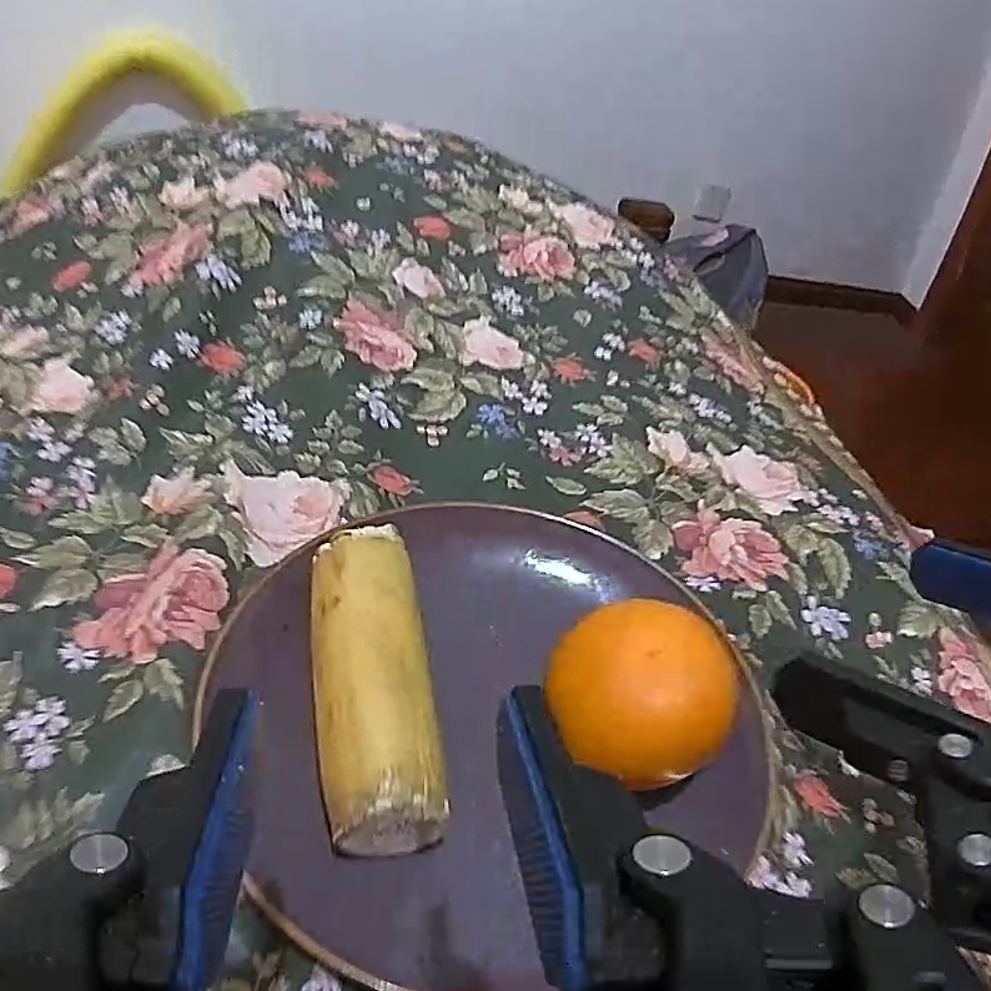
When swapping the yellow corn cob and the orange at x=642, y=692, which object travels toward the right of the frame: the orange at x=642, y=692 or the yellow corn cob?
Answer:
the yellow corn cob
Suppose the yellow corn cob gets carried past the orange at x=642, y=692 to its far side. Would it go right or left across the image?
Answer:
right
